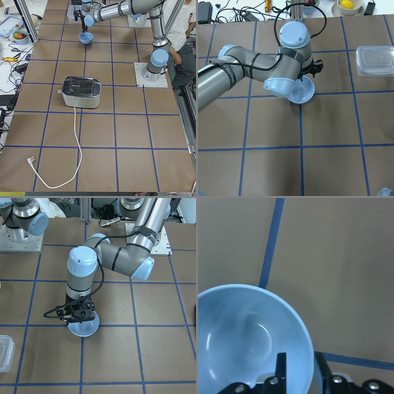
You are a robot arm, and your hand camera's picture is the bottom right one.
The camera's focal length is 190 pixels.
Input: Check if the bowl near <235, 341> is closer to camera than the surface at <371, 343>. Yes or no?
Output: yes
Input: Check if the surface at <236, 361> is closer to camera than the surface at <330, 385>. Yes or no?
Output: no
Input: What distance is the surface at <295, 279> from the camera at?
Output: about 23.2 cm
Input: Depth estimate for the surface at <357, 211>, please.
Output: about 24.3 cm
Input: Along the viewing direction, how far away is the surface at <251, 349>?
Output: about 21.2 cm
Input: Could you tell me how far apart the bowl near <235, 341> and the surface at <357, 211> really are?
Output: about 21.7 cm
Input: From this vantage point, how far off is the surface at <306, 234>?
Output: about 23.2 cm
